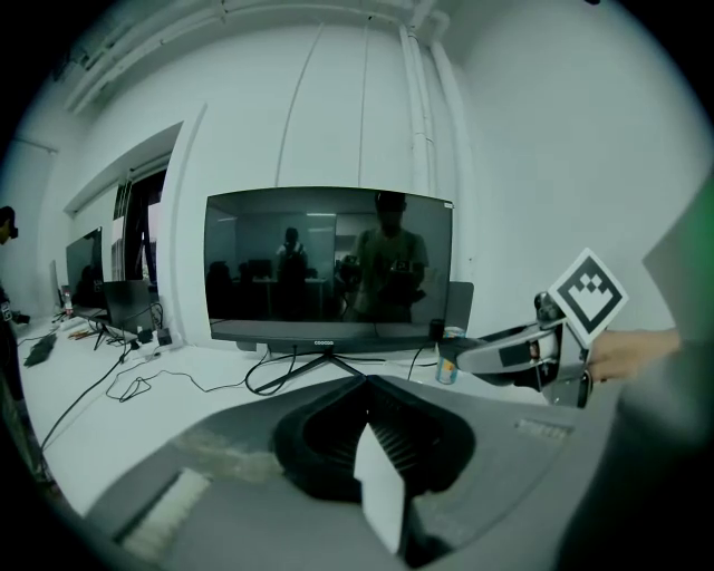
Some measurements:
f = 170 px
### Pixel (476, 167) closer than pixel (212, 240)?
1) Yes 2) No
2) No

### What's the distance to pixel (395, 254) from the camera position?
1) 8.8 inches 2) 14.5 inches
2) 14.5 inches

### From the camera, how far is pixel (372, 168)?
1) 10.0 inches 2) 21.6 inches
2) 21.6 inches

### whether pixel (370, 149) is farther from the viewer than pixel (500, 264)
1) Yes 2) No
2) No

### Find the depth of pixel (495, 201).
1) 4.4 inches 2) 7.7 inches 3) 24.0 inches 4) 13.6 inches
3) 24.0 inches

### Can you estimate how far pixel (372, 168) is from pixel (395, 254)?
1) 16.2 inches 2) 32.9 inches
1) 16.2 inches

